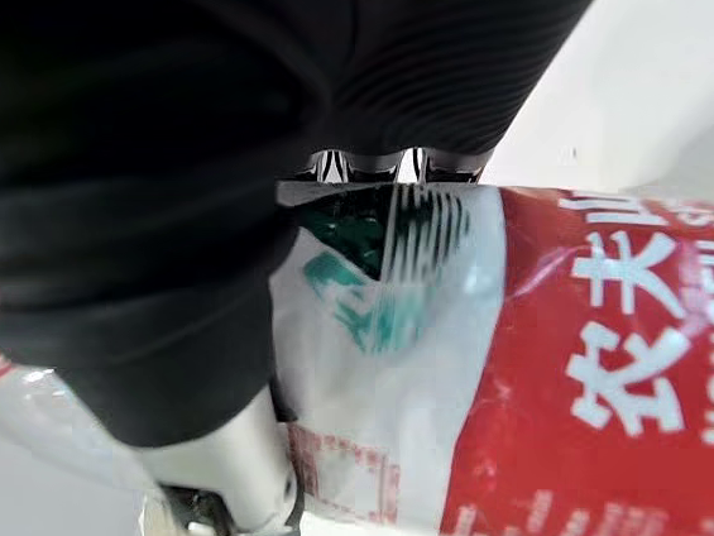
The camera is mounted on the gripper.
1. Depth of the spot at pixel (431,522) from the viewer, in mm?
About 70 mm
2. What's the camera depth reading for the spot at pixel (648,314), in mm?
About 65 mm
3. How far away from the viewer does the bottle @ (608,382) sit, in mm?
About 63 mm
